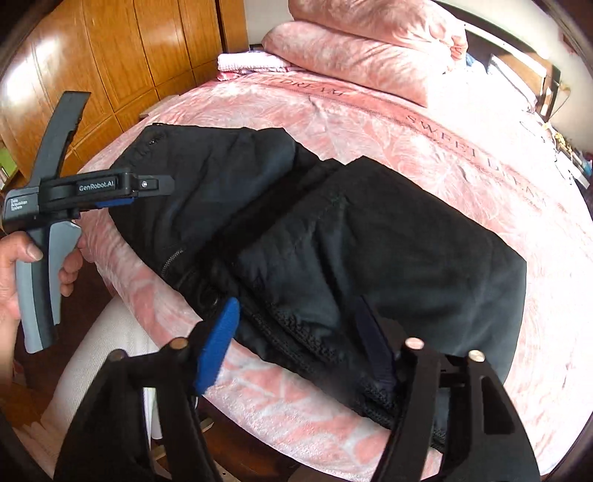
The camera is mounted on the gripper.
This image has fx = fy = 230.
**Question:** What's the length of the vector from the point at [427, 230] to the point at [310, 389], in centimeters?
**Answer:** 17.9 centimeters

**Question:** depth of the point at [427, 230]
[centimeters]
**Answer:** 18.9 centimeters

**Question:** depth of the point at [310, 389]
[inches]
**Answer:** 6.4 inches

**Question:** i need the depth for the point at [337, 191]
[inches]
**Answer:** 8.3 inches

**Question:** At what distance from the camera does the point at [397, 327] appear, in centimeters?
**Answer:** 8.2 centimeters

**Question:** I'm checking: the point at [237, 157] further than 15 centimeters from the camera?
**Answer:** yes

